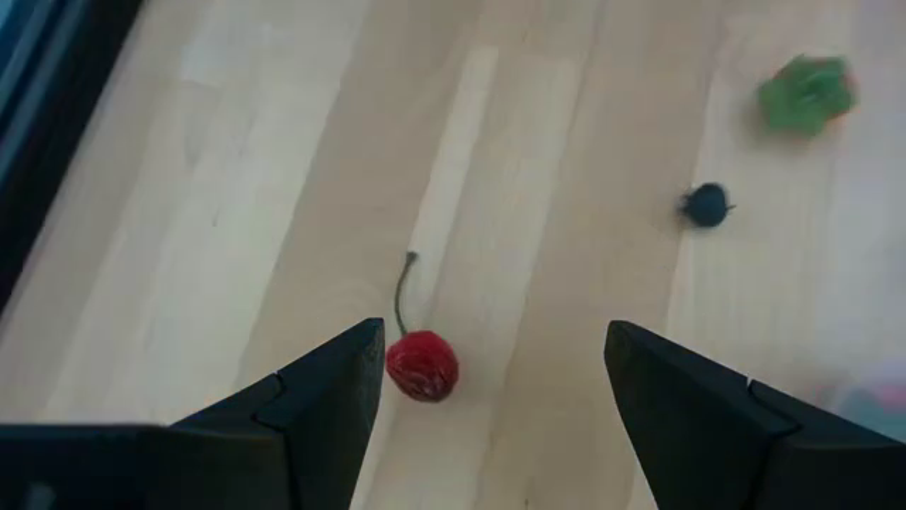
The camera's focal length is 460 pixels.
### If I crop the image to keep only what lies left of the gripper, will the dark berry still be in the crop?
no

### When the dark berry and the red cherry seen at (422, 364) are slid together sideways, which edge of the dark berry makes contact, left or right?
left

